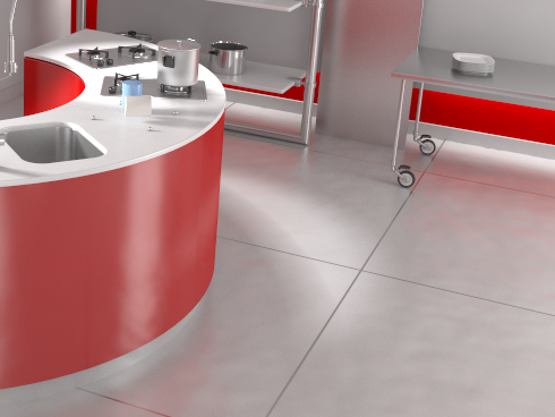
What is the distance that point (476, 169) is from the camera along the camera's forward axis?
6.32 metres

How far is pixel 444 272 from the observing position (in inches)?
195

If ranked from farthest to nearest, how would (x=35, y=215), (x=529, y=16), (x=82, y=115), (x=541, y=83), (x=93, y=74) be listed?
(x=529, y=16) → (x=541, y=83) → (x=93, y=74) → (x=82, y=115) → (x=35, y=215)

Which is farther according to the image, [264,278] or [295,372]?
[264,278]

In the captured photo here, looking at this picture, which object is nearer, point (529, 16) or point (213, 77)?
point (213, 77)

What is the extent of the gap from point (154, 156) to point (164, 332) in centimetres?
78

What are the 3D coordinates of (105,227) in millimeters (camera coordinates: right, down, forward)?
(-604, 67, 3520)

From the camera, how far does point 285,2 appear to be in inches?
239

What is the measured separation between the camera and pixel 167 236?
3.81 metres

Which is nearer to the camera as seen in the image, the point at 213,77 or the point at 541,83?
the point at 213,77

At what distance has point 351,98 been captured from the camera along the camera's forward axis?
6542 mm

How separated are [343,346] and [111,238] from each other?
1.17m

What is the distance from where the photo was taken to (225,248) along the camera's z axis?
4959 millimetres

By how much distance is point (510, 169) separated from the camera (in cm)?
638

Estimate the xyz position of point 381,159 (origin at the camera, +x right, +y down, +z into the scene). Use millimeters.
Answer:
(641, -311, 6351)

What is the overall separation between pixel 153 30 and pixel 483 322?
3.43 m

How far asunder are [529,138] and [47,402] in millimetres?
4040

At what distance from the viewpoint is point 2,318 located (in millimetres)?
3417

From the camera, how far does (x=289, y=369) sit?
4010 millimetres

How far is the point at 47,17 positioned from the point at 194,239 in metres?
3.68

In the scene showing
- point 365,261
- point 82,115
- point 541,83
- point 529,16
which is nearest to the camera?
point 82,115

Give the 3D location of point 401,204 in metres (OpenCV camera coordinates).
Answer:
(0.68, -0.03, 5.69)

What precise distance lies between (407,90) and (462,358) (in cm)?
256
